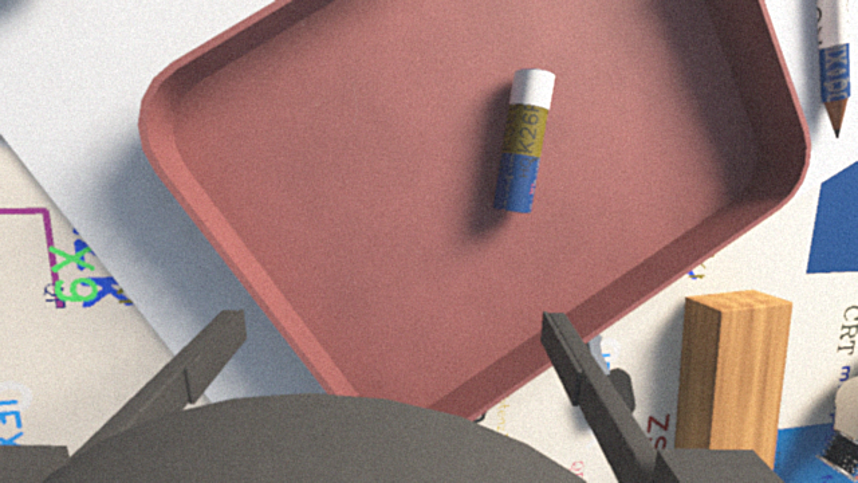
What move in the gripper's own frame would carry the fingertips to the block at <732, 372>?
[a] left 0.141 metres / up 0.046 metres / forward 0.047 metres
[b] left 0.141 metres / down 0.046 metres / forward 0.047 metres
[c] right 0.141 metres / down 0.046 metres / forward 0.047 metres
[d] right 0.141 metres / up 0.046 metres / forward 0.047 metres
[c]
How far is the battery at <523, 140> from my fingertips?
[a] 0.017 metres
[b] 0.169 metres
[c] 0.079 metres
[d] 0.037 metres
[c]
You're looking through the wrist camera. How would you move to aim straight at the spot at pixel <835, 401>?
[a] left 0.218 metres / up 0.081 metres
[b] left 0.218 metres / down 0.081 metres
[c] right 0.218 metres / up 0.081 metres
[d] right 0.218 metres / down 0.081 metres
[d]
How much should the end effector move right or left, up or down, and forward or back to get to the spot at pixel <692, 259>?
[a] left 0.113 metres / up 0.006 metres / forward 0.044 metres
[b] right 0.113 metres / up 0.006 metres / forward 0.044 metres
[b]
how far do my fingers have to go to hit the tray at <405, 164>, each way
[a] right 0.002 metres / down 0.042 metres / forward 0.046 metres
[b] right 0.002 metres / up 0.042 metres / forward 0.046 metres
[b]
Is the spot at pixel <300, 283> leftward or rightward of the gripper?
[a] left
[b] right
[a]
